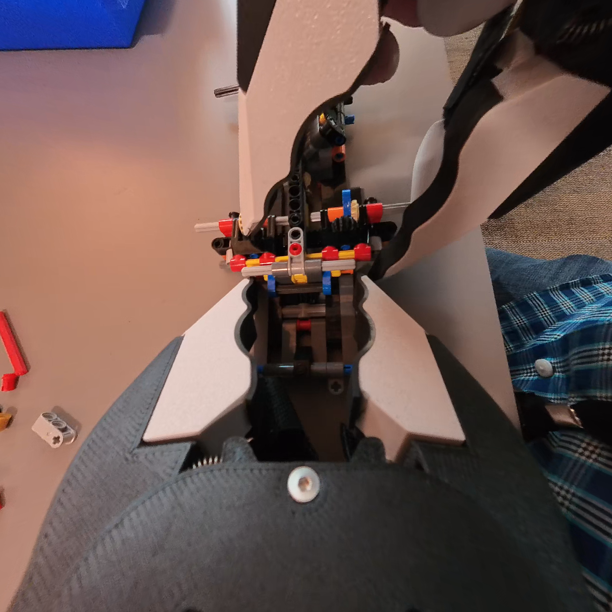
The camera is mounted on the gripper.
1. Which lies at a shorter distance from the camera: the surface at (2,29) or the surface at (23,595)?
surface at (23,595)
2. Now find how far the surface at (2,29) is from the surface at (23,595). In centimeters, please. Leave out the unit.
37.7
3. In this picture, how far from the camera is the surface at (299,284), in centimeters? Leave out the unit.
13.2
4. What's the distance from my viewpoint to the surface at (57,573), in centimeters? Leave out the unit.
4.2
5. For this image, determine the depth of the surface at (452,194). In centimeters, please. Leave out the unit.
8.9
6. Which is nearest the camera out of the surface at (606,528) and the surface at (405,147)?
surface at (606,528)
